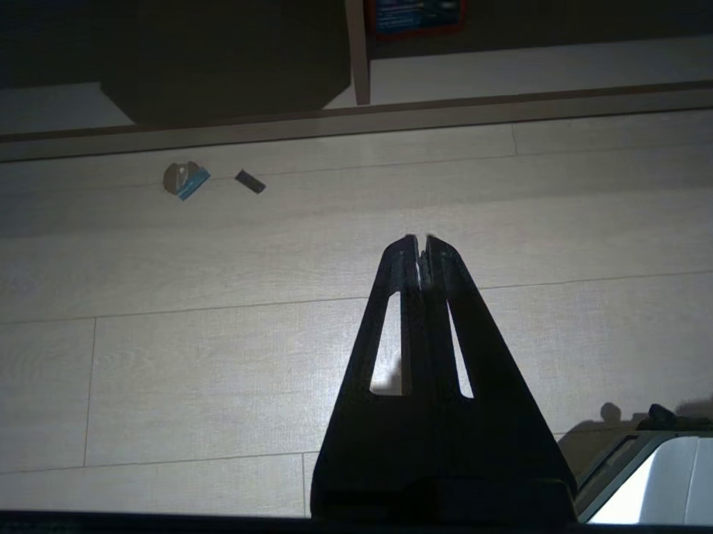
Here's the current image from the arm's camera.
In this picture, how far from the camera is the point at <67, 430>, in inches? Return JSON.
Answer:
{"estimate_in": 25.7}
In terms of depth, which comes first from the camera: the point at <203, 215> or the point at <356, 67>? Return JSON.
Answer:
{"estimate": "point at <356, 67>"}
Please report the distance between the lens and the floor at <197, 356>. Give it in inches. Return JSON.
Answer:
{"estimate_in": 26.2}
How far back from the lens is the point at <496, 235>, in inches? Return JSON.
Answer:
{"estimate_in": 26.9}
i need the depth for the point at <430, 84>
Give it in inches. Return JSON.
Answer:
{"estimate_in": 26.3}
